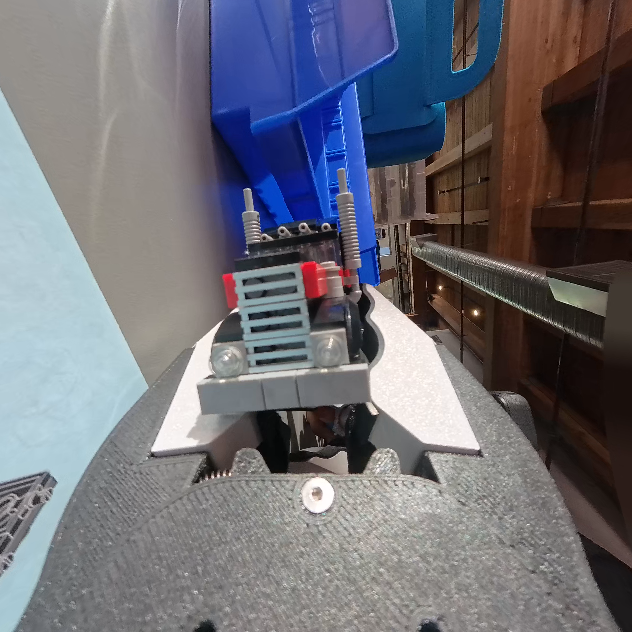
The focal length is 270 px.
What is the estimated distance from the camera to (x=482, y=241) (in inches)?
178.13

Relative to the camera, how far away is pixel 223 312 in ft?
0.461

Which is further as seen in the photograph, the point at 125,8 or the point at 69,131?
the point at 125,8

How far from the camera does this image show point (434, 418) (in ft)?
0.224

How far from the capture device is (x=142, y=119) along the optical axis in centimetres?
9.8

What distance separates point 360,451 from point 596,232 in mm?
3903

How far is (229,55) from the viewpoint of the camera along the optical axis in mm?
155

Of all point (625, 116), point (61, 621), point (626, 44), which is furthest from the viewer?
point (625, 116)

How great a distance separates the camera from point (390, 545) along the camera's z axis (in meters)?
0.044

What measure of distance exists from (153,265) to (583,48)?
15.420 feet

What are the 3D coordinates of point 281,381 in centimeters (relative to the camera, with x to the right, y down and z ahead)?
(-0.8, 1.6, 6.3)

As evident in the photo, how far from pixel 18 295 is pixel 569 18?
15.617ft

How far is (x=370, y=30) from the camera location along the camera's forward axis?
0.128m

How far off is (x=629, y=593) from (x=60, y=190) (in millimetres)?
483

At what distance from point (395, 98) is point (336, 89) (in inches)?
16.59

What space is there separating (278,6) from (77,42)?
130 millimetres

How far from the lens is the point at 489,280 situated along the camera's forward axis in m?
3.201

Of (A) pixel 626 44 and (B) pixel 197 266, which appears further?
(A) pixel 626 44

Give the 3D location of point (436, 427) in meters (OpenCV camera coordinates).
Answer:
(0.030, 0.028, 0.066)

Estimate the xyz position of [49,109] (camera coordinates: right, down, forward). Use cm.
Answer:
(-6.6, -5.1, 6.6)

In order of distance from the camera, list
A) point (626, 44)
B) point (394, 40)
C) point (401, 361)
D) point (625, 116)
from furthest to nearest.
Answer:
point (625, 116), point (626, 44), point (394, 40), point (401, 361)

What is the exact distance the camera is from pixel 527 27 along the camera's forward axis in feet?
8.963

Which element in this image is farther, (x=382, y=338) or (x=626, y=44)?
(x=626, y=44)
